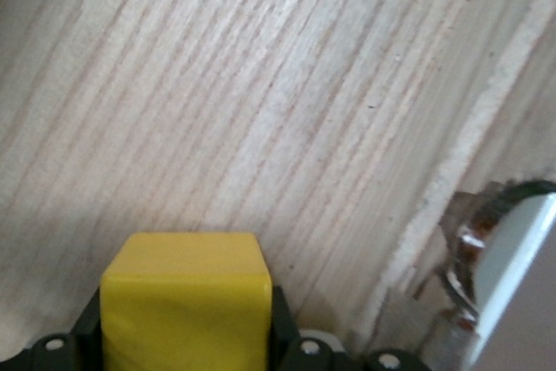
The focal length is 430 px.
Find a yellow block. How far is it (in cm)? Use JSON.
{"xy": [187, 297], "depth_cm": 12.5}
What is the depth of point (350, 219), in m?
0.175
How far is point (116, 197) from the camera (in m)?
0.172
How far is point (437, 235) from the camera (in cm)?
13.7
